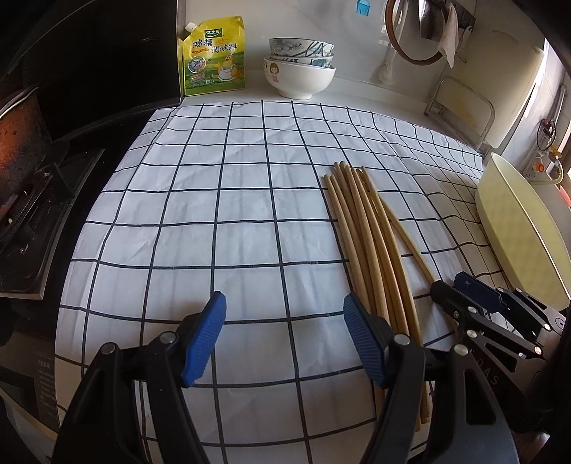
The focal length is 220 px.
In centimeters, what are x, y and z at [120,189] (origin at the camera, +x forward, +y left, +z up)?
(16.5, 16.0, 4.9)

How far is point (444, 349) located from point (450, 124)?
0.666 m

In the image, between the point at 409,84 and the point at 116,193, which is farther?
the point at 409,84

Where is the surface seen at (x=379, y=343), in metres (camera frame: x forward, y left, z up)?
(0.074, -0.037, -0.041)

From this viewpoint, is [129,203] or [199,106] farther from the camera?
[199,106]

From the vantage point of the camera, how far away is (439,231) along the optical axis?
0.192 meters

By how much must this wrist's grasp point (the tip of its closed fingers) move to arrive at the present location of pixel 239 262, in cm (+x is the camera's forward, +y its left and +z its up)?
(1.9, 3.2, 1.9)

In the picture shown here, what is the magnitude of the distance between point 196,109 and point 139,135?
9.6 centimetres

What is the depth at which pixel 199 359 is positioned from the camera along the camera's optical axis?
0.074m

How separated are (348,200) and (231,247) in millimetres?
114

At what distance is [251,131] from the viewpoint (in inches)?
10.01

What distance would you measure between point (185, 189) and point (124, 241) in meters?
0.073

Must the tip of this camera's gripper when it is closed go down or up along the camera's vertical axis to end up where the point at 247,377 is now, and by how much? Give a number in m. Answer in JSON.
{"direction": "down", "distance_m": 0.044}

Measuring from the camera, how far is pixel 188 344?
71mm

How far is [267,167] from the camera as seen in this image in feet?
0.702

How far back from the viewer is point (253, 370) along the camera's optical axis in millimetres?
109

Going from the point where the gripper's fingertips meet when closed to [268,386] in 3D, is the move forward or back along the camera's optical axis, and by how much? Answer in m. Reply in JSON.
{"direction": "back", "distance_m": 0.026}

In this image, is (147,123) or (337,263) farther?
(147,123)

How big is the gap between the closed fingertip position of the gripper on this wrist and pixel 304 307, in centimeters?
1.7

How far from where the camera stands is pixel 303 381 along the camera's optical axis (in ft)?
0.355

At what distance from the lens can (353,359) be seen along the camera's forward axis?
0.388 feet

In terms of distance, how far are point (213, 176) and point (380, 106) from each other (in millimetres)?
469

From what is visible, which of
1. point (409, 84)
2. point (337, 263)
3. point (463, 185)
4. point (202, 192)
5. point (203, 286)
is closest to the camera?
point (203, 286)

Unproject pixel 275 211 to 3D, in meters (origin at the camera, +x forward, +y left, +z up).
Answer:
(0.181, 0.008, 0.024)

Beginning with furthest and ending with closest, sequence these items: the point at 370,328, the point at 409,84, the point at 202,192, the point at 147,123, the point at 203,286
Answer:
the point at 409,84, the point at 147,123, the point at 202,192, the point at 203,286, the point at 370,328

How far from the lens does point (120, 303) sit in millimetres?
114

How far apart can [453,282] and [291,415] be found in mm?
179
